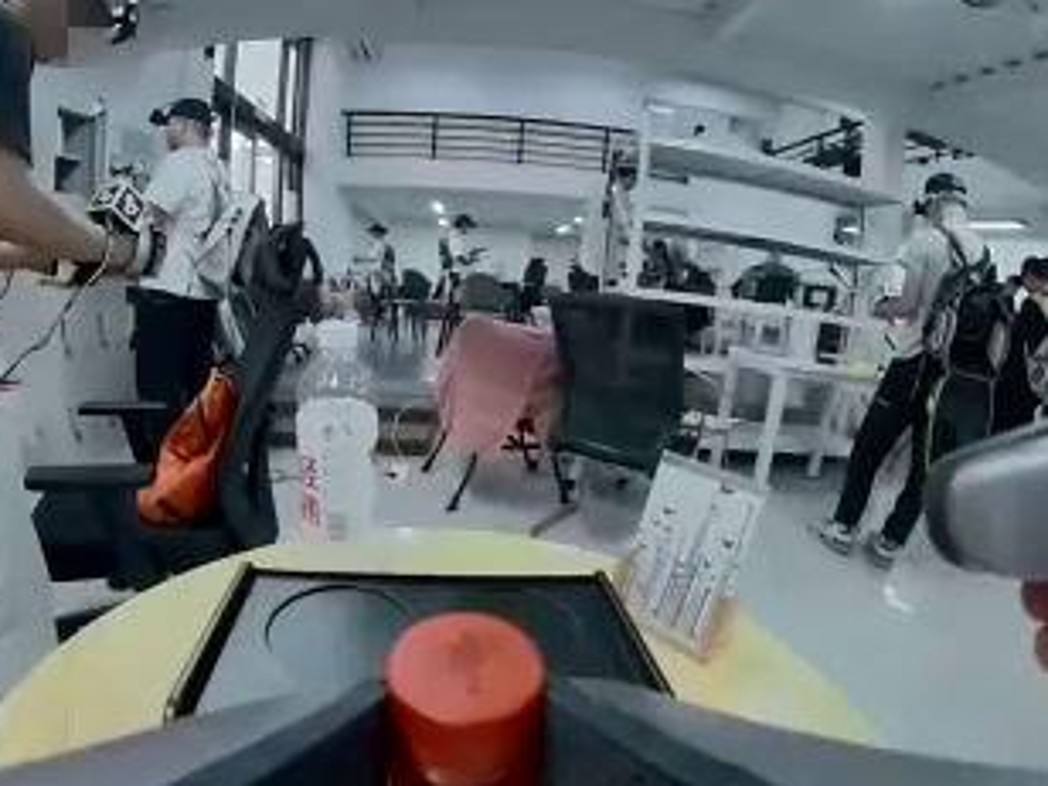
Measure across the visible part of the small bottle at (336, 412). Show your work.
Real span ~ 17.0 cm
Opposite edges: (336, 321), (336, 542)
Span in pixels = 542 - 321 = 221 px
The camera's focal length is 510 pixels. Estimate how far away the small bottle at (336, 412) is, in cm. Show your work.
Depth = focal length * real span / span in pixels = 510 * 17.0 / 221 = 39.2 cm
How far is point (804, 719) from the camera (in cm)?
30.0
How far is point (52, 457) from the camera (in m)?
2.178
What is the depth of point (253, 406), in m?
1.045
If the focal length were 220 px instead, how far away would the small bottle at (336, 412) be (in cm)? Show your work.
Depth = focal length * real span / span in pixels = 220 * 17.0 / 221 = 16.9 cm
